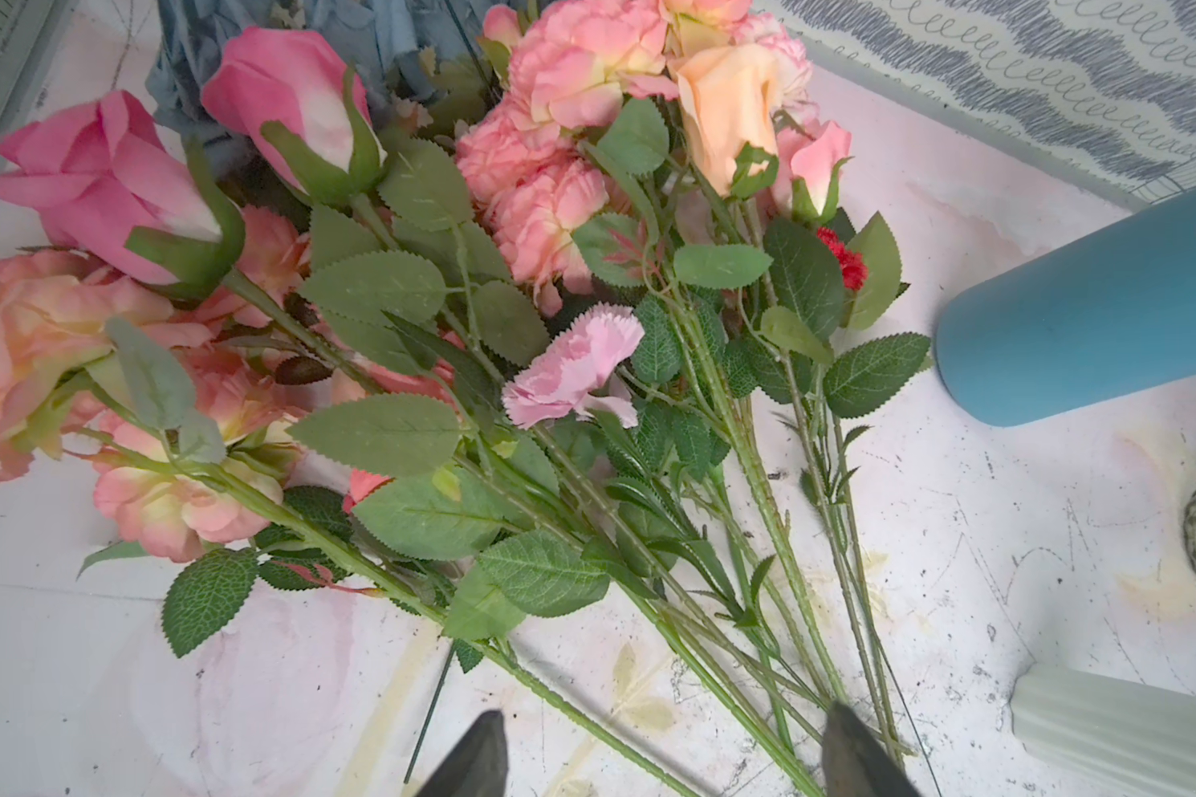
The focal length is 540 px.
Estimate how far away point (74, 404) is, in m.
0.189
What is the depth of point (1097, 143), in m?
0.475
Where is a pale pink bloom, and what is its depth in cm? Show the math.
Location: (101, 180)
Edge pixels: (50, 237), (170, 155)
Span in the image = √((170 − 50)² + (237 − 155)²) = 145 px
Real span ≈ 4.3 cm
Distance from the camera = focal length × real span ÷ span in the image = 540 × 4.3 ÷ 145 = 16.0 cm
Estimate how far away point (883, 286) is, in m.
0.332
